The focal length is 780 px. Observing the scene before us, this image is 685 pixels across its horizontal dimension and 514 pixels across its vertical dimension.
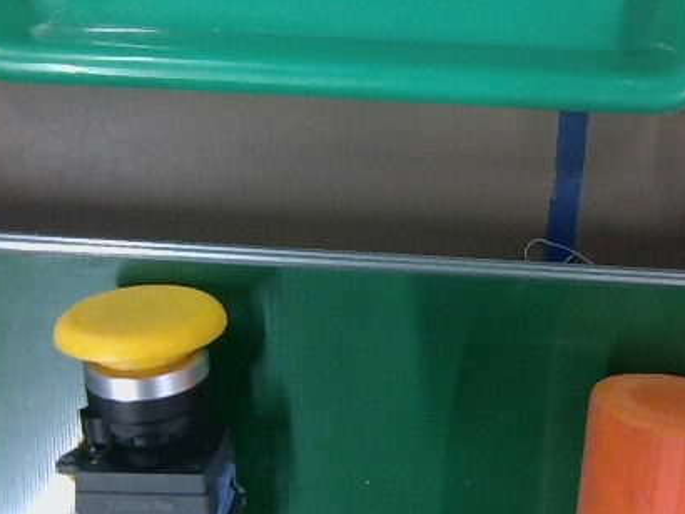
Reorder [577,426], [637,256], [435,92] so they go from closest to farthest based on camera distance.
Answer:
[577,426]
[435,92]
[637,256]

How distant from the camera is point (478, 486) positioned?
208 millimetres

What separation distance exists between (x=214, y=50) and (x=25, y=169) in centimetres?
8.3

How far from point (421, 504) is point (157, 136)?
15.1cm

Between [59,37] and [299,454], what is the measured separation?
0.153 meters

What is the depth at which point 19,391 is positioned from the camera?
0.708 ft

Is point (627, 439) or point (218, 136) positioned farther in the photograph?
point (218, 136)

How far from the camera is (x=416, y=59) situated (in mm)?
244

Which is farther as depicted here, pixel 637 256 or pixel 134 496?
pixel 637 256

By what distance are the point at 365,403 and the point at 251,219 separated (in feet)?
0.304

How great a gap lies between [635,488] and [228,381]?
0.350ft

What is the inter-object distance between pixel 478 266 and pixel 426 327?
0.022m

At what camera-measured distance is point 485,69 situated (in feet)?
0.776

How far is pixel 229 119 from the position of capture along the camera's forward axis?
269 mm

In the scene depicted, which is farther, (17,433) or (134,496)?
(17,433)

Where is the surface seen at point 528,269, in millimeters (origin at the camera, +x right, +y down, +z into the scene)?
(49, 3, 201)

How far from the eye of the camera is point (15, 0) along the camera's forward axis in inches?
10.39

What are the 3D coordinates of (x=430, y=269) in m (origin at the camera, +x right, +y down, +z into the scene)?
(0.023, 0.003, 0.201)

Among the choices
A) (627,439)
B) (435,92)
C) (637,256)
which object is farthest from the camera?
(637,256)

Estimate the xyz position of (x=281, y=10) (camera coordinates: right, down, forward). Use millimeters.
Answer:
(-20, -81, 261)

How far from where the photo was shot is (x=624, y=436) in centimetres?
17.0

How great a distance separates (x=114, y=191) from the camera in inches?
10.90

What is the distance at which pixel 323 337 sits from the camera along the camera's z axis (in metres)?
0.206
